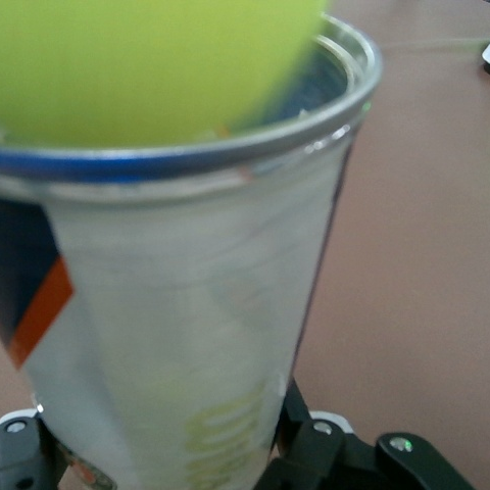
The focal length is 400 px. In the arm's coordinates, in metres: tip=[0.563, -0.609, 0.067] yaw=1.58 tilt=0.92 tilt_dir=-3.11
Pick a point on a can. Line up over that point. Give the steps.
Can: at (142, 278)
Spot straight below the gripper: (191, 459)
Error right in the picture: about 0.004 m
Error up in the picture: about -0.028 m, ignoring height (the point only appears above the landing spot because of the viewpoint)
Picture right, in the arm's axes = (cos(yaw), sin(yaw)) = (cos(1.58), sin(1.58)) = (-0.009, 1.000)
Picture up, in the arm's axes = (-sin(yaw), cos(yaw)) = (-1.000, -0.009)
Move = error right * picture right + error up * picture up = 0.004 * (-0.009, 1.000) + (-0.028) * (-1.000, -0.009) = (0.028, 0.004) m
New position = tip + move = (0.563, -0.609) + (0.028, 0.004) = (0.591, -0.605) m
Distance to move = sqrt(0.028^2 + 0.004^2) = 0.028 m
Lined up before the move (within 0.02 m)? 0.028 >= 0.02, so no
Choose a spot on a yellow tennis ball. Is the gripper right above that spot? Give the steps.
Yellow tennis ball: at (66, 71)
Spot straight below the gripper: (191, 459)
Error right in the picture: about -0.019 m
Error up in the picture: about 0.026 m
Picture right, in the arm's axes = (cos(yaw), sin(yaw)) = (cos(1.58), sin(1.58)) = (-0.009, 1.000)
Picture up, in the arm's axes = (-sin(yaw), cos(yaw)) = (-1.000, -0.009)
Move = error right * picture right + error up * picture up = -0.019 * (-0.009, 1.000) + 0.026 * (-1.000, -0.009) = (-0.026, -0.019) m
New position = tip + move = (0.563, -0.609) + (-0.026, -0.019) = (0.537, -0.628) m
Distance to move = sqrt((-0.026)^2 + (-0.019)^2) = 0.032 m
Lined up (within 0.02 m)? 0.032 >= 0.02, so no
